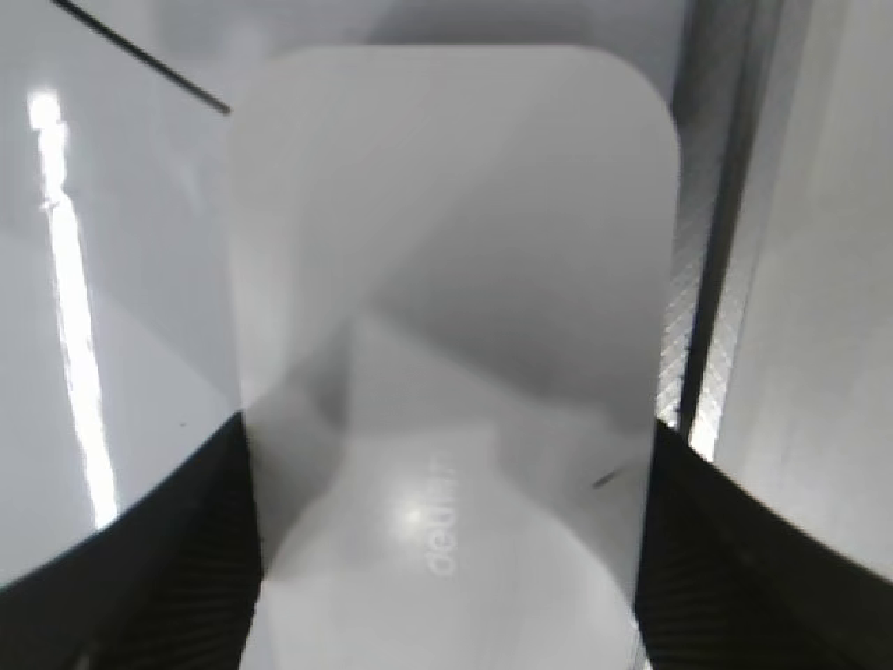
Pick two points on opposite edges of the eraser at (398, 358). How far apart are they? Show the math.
Actual size ≈ 6.1 cm
Edges: (239, 358), (659, 358)
Size in the image = 659 - 239 = 420 px
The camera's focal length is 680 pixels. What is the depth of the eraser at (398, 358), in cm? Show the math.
Distance from the camera = focal length × actual size / size in the image = 680 × 6.1 / 420 = 9.9 cm
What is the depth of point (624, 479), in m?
0.102
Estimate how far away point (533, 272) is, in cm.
9.4
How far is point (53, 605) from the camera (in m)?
0.067
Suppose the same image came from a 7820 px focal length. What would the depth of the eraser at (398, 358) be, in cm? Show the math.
Distance from the camera = focal length × actual size / size in the image = 7820 × 6.1 / 420 = 113.6 cm
